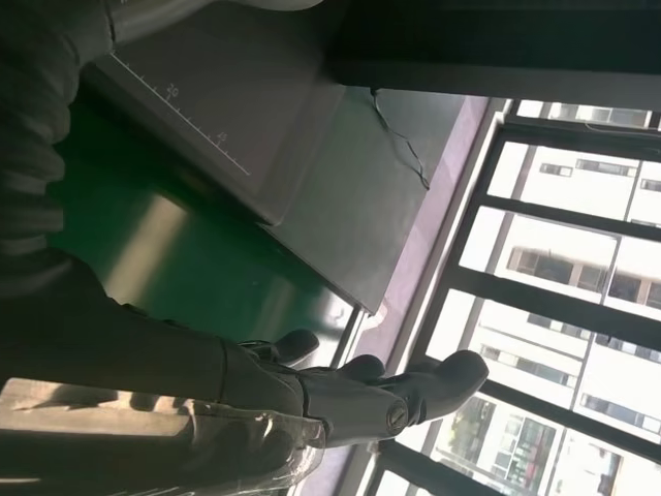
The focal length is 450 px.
Operator: Is it the case that the platform at 242,124 lies farther from the camera than the spot at pixel 305,150?
Robot: no
Operator: Distance of the spot at pixel 417,289 from the lens, in millimetres?
Robot: 1840
Operator: does the spot at pixel 342,220 exceed 1300 millimetres in distance from the camera
Robot: no
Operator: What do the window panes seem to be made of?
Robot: Clear glass
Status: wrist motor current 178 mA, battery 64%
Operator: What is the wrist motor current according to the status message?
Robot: The wrist motor current is 178 mA.
Operator: Taking depth into account, what's the distance between the spot at pixel 551,64 and the spot at pixel 342,220, in millimetres?
Robot: 290
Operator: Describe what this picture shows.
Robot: A dark robotic hand reaches past a grey work surface with ruler-like markings, above a shiny green floor and beside large windows facing a pale building.
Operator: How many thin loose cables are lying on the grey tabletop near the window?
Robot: There is one thin cable on the tabletop.
